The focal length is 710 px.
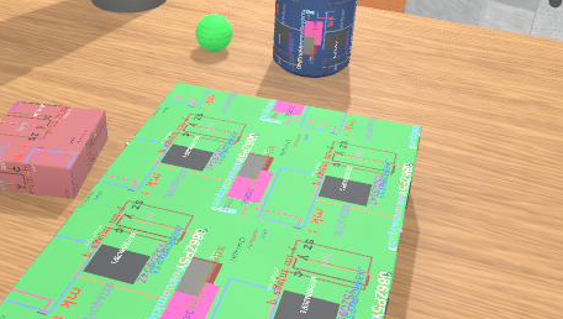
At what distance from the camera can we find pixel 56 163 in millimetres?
488

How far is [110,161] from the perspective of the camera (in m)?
0.541

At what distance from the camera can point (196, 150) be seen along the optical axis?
462mm

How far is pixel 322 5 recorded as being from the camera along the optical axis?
618 mm

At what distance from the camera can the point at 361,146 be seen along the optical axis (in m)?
0.477

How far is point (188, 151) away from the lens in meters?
0.461

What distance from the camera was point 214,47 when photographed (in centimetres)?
68.4

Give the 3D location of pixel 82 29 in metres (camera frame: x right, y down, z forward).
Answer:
(-0.210, -0.137, 0.728)

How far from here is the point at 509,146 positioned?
0.590 meters

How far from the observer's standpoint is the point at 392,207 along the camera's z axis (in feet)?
1.399
